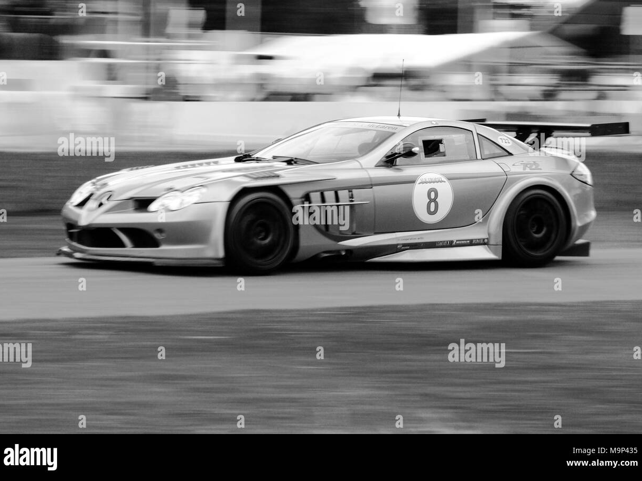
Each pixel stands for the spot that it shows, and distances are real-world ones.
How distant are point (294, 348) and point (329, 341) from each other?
1.32 ft

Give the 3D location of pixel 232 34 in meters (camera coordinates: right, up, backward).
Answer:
(-1.33, 3.08, -32.81)

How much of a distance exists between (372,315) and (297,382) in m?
3.31

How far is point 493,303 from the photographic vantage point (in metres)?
15.0

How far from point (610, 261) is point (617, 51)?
55.5 ft

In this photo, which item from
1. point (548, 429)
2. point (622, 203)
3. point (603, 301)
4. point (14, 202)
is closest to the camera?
point (548, 429)

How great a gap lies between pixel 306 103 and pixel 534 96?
4.15 metres

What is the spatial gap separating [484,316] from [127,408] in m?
4.96

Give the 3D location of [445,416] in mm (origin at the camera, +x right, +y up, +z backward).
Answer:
(540, -766, -9555)

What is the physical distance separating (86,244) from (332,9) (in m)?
17.9

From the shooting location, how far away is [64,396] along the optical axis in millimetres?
9765

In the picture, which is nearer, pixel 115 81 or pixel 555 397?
pixel 555 397

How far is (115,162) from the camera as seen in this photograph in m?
29.3

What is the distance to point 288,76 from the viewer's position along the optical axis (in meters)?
32.3

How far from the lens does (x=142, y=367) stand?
10.9 metres

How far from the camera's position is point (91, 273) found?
16.6 meters

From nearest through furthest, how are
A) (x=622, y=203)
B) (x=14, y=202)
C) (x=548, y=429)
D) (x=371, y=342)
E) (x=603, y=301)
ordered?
(x=548, y=429), (x=371, y=342), (x=603, y=301), (x=14, y=202), (x=622, y=203)

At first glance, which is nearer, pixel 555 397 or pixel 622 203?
pixel 555 397

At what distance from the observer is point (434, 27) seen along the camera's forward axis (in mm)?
34406

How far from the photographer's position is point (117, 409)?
937cm

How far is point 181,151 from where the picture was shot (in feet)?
97.1

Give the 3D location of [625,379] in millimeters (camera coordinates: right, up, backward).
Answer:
(1535, -703, -11070)

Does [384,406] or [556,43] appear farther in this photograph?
[556,43]
